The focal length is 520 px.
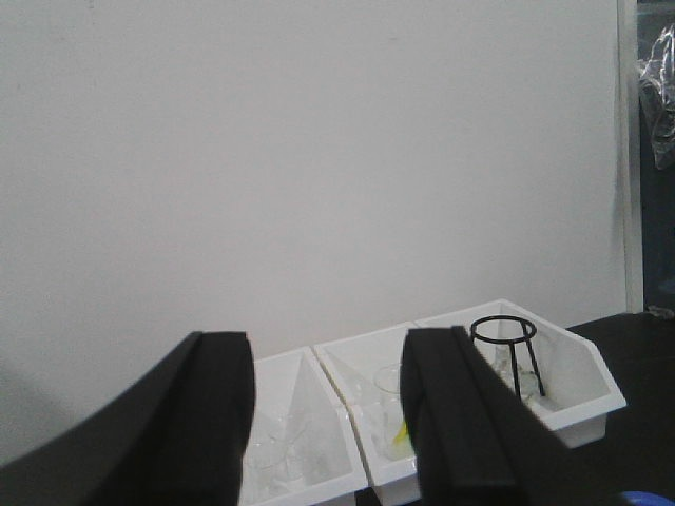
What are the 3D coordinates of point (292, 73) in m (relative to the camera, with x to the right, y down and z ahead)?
(-0.043, -0.220, 0.722)

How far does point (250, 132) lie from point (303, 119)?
0.077 m

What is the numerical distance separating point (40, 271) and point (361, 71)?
0.513 meters

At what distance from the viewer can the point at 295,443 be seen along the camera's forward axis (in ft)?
2.059

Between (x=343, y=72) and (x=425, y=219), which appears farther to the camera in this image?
(x=425, y=219)

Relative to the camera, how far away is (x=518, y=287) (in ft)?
2.912

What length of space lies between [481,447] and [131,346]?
28.93 inches

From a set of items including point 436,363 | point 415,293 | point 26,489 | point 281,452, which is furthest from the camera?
point 415,293

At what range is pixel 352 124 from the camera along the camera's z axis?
2.489 ft

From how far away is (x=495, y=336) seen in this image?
2.395 feet

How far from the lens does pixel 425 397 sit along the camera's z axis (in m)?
0.092

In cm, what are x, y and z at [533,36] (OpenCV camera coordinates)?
(32.0, -30.1, 80.3)

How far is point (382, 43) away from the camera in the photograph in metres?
0.746

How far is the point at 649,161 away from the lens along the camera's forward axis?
0.873 meters

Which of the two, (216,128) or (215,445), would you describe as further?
(216,128)

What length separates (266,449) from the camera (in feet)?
2.044

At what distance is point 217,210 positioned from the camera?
732 millimetres

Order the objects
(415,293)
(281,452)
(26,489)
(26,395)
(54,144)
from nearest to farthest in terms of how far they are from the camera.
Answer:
(26,489) → (281,452) → (54,144) → (26,395) → (415,293)

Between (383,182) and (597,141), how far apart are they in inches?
15.01

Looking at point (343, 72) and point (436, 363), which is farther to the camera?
point (343, 72)

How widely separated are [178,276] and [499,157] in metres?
0.524

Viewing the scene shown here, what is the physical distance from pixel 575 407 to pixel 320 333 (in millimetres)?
362

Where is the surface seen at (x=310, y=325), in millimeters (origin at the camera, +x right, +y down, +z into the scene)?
(-21, 143, 801)
